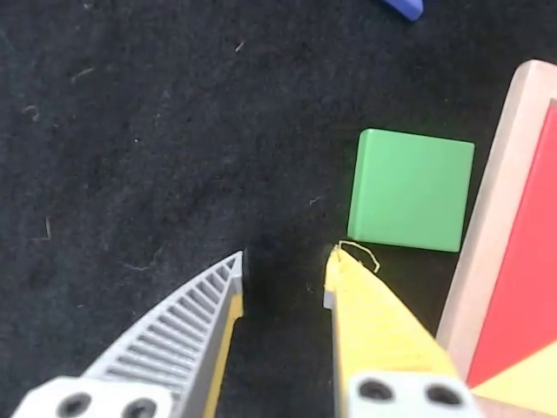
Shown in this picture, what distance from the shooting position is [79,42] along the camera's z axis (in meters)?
0.123

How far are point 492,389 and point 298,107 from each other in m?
0.109

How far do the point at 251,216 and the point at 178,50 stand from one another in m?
0.057

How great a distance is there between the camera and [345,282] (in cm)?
10.6

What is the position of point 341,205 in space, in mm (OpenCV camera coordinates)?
(24, 1, 130)

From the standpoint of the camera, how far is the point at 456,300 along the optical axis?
12.8cm

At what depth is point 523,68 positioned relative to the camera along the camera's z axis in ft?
0.416

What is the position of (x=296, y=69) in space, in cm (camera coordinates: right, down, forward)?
(0.9, -4.3, 12.7)

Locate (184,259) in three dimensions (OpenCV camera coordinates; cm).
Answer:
(-2.7, 1.8, 12.8)

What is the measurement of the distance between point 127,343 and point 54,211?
2.31 inches

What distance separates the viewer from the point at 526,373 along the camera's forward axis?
0.127 meters

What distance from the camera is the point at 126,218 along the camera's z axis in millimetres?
126

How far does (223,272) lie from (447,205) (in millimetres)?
72

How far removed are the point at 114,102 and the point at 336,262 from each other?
0.085 m

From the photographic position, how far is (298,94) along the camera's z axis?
12.7 cm

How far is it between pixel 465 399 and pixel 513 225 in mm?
76

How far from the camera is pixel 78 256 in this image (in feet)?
0.413

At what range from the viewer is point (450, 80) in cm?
13.0
